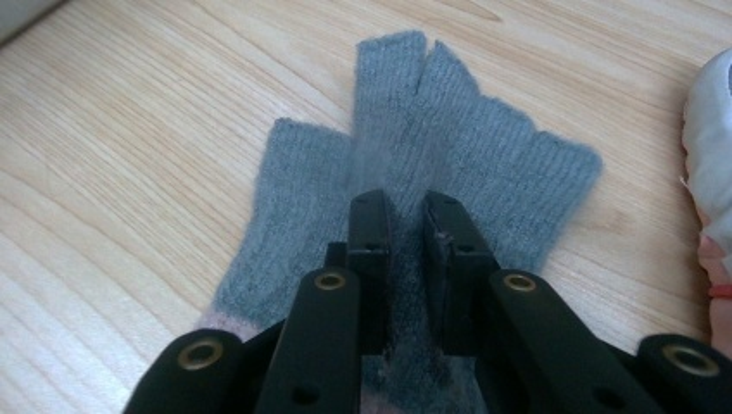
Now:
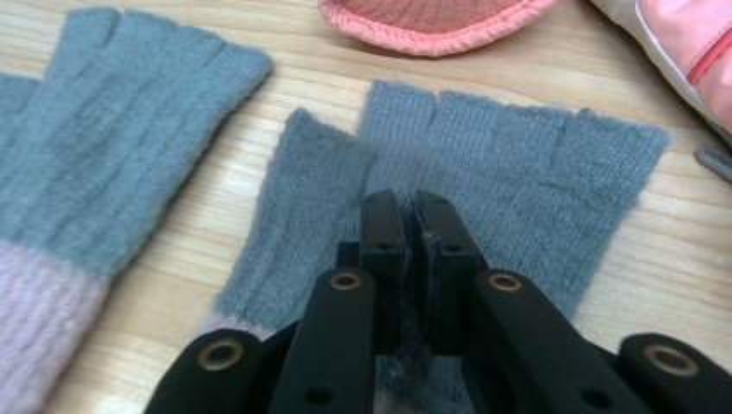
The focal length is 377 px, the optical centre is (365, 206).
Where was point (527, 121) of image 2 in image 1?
moved
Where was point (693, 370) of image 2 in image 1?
on the gripper
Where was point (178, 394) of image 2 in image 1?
on the gripper
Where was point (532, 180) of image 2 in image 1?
moved
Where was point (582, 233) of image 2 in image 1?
moved
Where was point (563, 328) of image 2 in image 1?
on the gripper
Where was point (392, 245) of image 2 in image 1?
on the gripper
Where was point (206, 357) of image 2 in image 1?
on the gripper
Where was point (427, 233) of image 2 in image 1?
on the gripper
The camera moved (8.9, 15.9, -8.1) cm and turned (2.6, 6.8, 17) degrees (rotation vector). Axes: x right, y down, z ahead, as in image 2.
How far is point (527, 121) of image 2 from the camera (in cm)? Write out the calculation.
In image 1: it moved, so can't triangulate
Depth ≈ 10.4 cm
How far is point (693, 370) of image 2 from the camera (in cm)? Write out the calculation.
In image 1: it moves with the camera, so can't triangulate
Depth ≈ 5.1 cm
